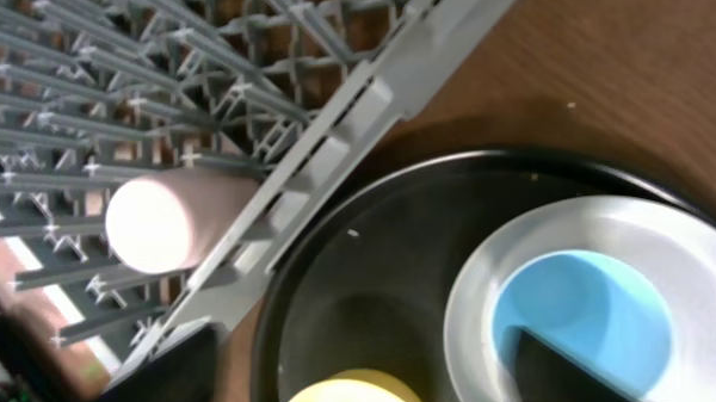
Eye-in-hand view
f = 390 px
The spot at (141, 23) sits 0.334 meters from the camera.
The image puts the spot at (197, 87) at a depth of 0.326 meters.
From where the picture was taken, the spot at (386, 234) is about 0.288 meters away.
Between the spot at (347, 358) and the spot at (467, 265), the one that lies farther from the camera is the spot at (347, 358).
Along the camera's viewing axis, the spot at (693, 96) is 0.239 meters out.
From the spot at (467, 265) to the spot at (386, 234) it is 0.064 meters.
